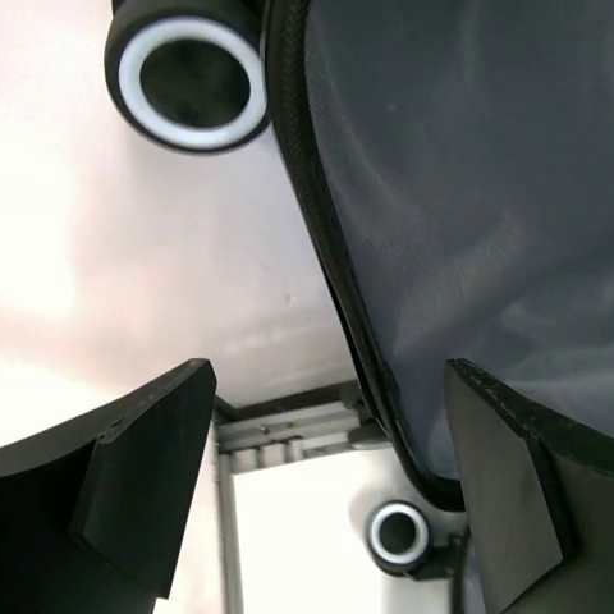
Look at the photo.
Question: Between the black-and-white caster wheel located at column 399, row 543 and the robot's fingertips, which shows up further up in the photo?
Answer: The robot's fingertips are further up in the photo.

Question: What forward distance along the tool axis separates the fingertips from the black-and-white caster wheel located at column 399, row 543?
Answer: Roughly 1.2 in.

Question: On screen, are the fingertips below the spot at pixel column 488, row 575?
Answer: No.

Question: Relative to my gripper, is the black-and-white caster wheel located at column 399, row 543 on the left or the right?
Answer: Right, as far as I can tell.

